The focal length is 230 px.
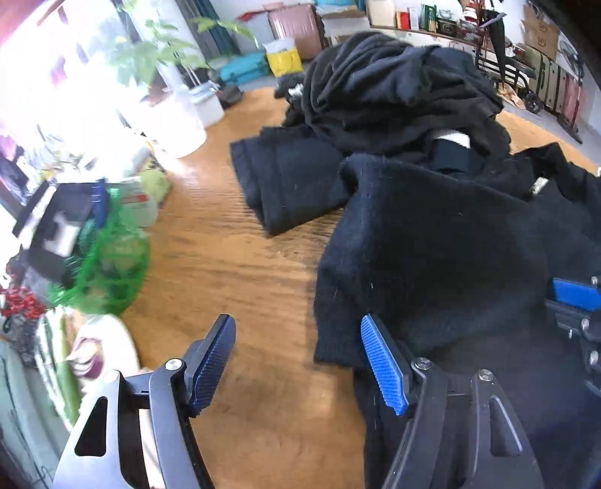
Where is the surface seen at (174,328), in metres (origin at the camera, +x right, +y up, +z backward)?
(-0.108, -0.062, -0.178)

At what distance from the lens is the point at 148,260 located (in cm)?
22.4

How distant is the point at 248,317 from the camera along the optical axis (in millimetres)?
169

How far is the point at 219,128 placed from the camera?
346 millimetres

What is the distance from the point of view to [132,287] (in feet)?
0.66

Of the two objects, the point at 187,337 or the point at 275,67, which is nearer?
the point at 187,337

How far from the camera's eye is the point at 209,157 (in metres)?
0.30

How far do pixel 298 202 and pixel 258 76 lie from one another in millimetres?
2237

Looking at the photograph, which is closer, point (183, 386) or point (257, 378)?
point (183, 386)

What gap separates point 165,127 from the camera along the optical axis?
267 mm

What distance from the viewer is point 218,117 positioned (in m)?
0.35

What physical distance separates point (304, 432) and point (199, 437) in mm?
83

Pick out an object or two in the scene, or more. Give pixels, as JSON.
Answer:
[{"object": "black garment", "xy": [443, 240]}, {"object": "green mesh basket", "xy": [109, 260]}]

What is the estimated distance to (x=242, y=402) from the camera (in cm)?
13.8

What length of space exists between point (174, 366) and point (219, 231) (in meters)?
0.17

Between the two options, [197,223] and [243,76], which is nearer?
[197,223]

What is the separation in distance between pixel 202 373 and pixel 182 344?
4.82 inches

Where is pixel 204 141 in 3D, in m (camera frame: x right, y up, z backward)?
(-0.155, 0.193, -0.332)
